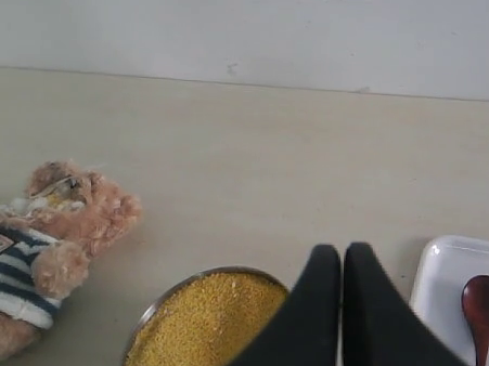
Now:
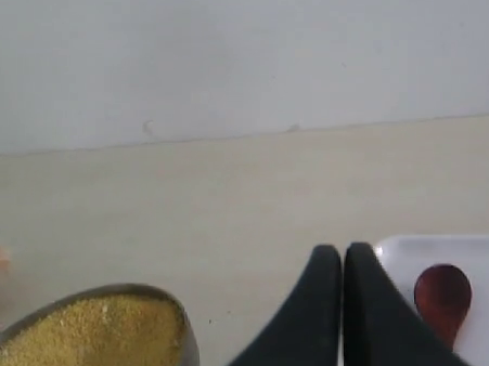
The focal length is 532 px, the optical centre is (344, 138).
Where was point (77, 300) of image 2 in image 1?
[212, 273]
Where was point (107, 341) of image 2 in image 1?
[237, 311]
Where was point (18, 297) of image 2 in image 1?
[147, 234]
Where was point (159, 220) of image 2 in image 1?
[251, 175]
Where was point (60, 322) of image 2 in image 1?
[201, 290]
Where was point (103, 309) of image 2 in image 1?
[232, 284]
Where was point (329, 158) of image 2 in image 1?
[395, 133]
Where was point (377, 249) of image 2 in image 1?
[434, 245]
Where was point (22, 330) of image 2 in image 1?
[174, 293]
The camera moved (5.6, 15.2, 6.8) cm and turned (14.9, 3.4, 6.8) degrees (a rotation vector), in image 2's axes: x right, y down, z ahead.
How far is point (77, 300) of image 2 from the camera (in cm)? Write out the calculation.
In image 1: (212, 273)
Lens distortion: small
Without the rotation = (212, 273) rotated by (-14.9, -3.4, -6.8) degrees = (189, 458)
Shift in y = 458 - 300 = 158 px
Pixels from centre = 458 - 138 = 320 px
Depth = (focal length × move down - pixels from centre × move ahead) / shift = (532 × 15.2 - 320 × 6.8) / 158 = (8086.4 - 2176) / 158 = 5910.4 / 158 = 37.4 cm
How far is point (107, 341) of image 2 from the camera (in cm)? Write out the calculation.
In image 1: (237, 311)
Lens distortion: small
Without the rotation = (237, 311) rotated by (-14.9, -3.4, -6.8) degrees = (220, 502)
Shift in y = 502 - 341 = 161 px
Pixels from centre = 502 - 138 = 364 px
Depth = (focal length × move down - pixels from centre × move ahead) / shift = (532 × 15.2 - 364 × 6.8) / 161 = (8086.4 - 2475.2) / 161 = 5611.2 / 161 = 34.9 cm
